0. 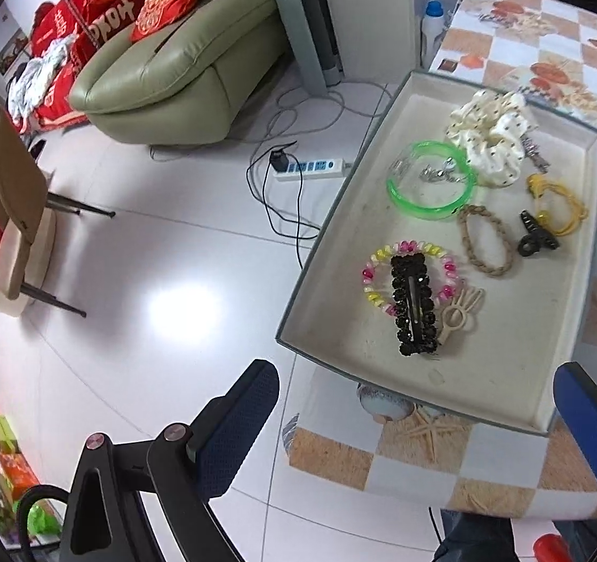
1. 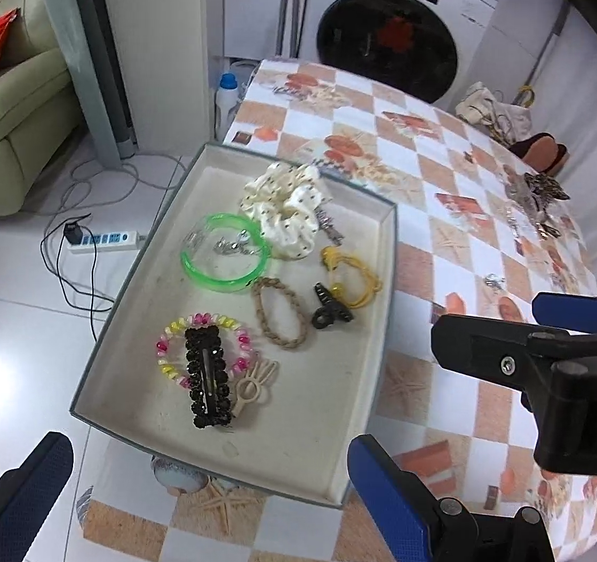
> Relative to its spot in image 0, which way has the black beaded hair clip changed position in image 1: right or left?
left
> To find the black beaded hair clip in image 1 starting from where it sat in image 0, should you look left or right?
left
